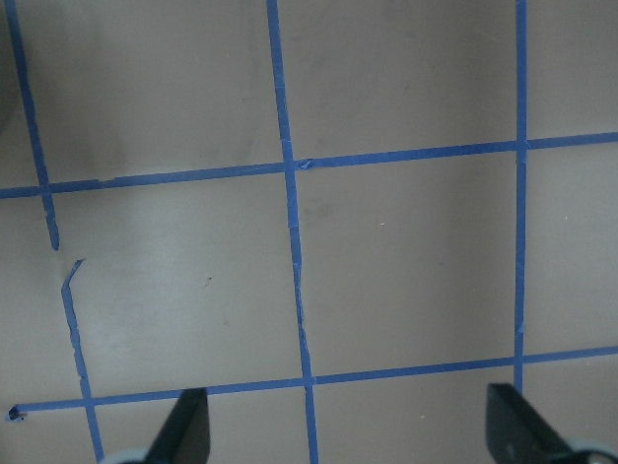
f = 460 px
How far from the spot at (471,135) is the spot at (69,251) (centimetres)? about 42 centimetres
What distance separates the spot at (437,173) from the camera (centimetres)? about 46 centimetres
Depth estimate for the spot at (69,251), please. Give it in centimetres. about 47 centimetres
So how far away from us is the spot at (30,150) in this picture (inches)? about 18 inches
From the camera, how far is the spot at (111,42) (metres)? about 0.43 metres
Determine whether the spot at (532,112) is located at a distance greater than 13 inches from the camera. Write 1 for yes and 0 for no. 1
